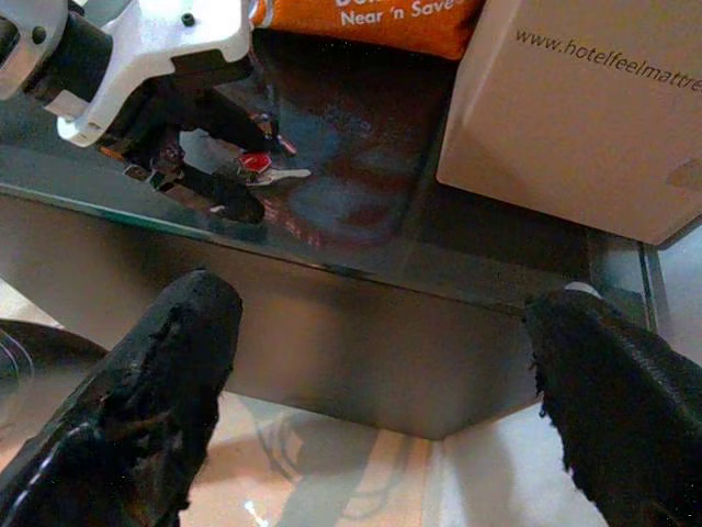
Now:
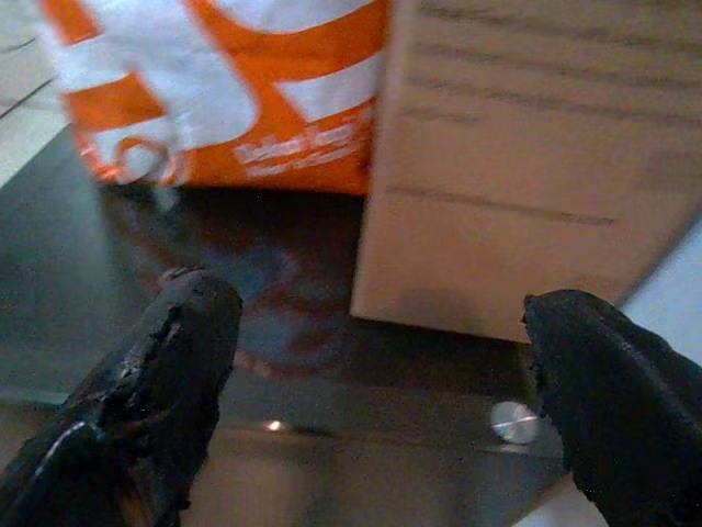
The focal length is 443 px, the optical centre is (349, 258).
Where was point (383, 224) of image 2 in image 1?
[491, 84]
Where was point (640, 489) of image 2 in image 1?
on the gripper
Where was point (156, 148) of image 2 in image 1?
out of view
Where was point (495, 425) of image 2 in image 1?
hidden
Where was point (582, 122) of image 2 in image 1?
out of view
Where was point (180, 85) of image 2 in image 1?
out of view
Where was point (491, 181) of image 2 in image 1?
[633, 40]
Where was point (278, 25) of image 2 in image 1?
out of view
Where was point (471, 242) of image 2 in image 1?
[583, 113]
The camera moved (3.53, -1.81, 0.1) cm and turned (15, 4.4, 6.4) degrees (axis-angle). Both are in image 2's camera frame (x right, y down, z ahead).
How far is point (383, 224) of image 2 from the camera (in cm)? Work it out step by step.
In image 1: (491, 84)
Lens distortion: small
Without the rotation = (491, 84) rotated by (-15, -4.4, -6.4) degrees = (434, 198)
Disparity in x = 434 - 383 = 51 px
Pixels from centre = 434 - 349 = 85 px
Depth = (focal length · move right - pixels from centre · move ahead) / disparity = (443 · 3.53 - 85 · 0.1) / 51 = (1563.79 - 8.5) / 51 = 1555.29 / 51 = 30.5 cm
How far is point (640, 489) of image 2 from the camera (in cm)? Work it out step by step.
In image 1: it moves with the camera, so can't triangulate
Depth by eye ≈ 6.8 cm
